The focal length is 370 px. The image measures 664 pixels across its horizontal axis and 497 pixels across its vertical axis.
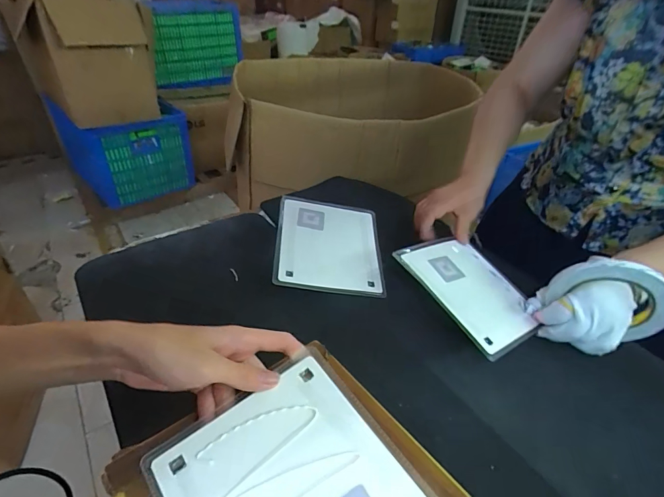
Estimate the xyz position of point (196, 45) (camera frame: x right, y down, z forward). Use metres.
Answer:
(-0.695, -1.044, 1.924)

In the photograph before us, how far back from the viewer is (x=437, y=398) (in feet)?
1.332

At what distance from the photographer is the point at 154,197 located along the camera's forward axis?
187.2cm

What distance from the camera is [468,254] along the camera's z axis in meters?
0.532

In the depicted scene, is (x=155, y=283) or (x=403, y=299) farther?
(x=155, y=283)

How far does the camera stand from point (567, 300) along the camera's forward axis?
0.428m

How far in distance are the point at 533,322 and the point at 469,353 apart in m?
0.107

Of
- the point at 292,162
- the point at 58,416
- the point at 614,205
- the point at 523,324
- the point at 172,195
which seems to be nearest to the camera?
the point at 523,324

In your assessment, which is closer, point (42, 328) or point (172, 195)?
point (42, 328)

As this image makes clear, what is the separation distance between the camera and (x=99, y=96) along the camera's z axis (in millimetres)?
1430

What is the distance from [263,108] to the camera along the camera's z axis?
0.754 metres

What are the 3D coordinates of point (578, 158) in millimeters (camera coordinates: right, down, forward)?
(371, -136, 565)

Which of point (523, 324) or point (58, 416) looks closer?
point (523, 324)

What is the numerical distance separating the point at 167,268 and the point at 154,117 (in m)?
1.348

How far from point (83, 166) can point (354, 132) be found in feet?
5.099

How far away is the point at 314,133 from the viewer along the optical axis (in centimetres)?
77.4

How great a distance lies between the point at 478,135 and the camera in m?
0.593

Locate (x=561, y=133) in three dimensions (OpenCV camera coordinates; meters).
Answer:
(0.375, -0.187, 0.612)

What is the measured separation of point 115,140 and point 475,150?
154.7cm

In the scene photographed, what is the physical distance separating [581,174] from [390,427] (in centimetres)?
48.7

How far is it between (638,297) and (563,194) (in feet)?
0.705

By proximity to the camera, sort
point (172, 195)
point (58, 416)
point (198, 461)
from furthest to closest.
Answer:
point (172, 195) > point (58, 416) > point (198, 461)

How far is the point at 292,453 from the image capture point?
0.919 ft
